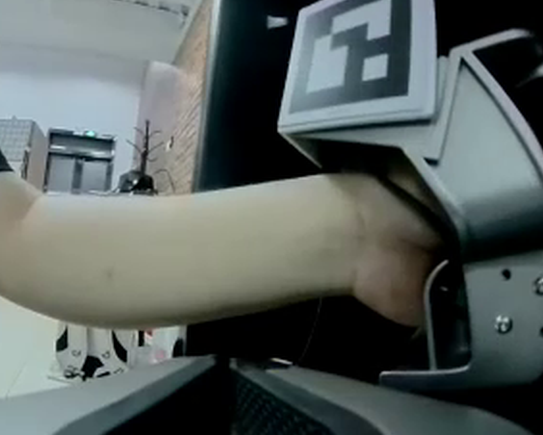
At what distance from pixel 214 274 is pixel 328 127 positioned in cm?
8.1

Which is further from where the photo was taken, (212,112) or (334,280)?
(212,112)

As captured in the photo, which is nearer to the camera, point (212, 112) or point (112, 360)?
point (212, 112)

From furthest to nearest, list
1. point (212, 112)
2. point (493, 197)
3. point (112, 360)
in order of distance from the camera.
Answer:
point (112, 360) → point (212, 112) → point (493, 197)

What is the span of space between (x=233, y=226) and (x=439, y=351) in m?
0.105

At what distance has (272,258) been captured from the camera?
136 millimetres

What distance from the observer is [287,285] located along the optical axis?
0.137 m

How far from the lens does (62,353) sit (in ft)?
2.997

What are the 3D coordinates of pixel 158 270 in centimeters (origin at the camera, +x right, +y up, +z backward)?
(-5.1, -2.5, -12.6)

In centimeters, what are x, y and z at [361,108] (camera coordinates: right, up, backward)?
(3.5, 4.2, -10.9)

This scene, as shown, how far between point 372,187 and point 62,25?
127.07 inches

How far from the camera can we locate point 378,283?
5.10 inches

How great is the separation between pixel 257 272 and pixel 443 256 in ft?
0.276

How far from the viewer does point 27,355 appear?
3.276ft

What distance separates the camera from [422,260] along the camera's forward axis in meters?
0.124

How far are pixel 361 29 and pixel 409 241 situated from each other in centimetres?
9.3

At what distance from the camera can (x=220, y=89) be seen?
0.243 m

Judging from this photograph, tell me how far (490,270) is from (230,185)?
19.4 cm

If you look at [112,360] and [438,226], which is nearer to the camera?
[438,226]

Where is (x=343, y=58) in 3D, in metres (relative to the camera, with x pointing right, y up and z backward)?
(0.032, 0.067, -0.115)

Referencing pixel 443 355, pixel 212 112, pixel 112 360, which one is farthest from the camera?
pixel 112 360

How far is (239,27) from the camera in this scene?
9.97 inches

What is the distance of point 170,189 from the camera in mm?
2090
